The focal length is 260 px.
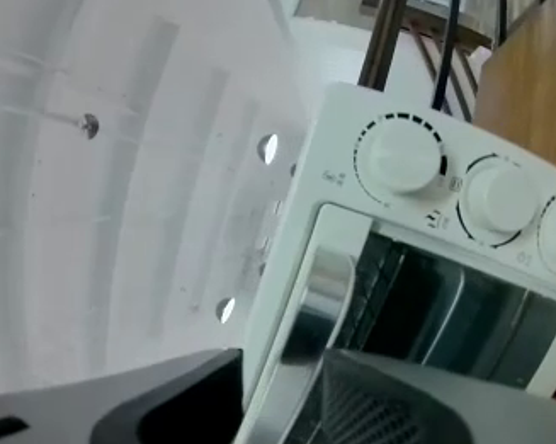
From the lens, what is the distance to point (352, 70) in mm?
3474

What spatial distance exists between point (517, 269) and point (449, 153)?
8.3cm

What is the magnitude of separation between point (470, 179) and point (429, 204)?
0.092 ft

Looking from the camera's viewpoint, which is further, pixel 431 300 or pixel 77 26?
pixel 77 26

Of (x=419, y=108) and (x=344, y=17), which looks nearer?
(x=419, y=108)

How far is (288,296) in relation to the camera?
0.498 ft

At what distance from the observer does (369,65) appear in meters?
0.628

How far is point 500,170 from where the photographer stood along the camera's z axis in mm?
112

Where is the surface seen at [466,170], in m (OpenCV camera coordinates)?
(0.104, -0.028, 0.121)

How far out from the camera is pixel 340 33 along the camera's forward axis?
2.924 m

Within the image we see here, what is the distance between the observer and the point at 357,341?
7.00 inches

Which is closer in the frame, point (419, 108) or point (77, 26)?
point (419, 108)

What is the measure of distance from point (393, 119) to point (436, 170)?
36 millimetres

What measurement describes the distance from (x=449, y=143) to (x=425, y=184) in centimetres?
3.3

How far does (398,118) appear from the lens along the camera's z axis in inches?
5.00

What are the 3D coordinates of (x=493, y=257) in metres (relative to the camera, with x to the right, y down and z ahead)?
(0.126, 0.021, 0.122)

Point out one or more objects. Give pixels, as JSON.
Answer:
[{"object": "handle", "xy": [310, 305]}]

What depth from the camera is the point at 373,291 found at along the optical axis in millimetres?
172
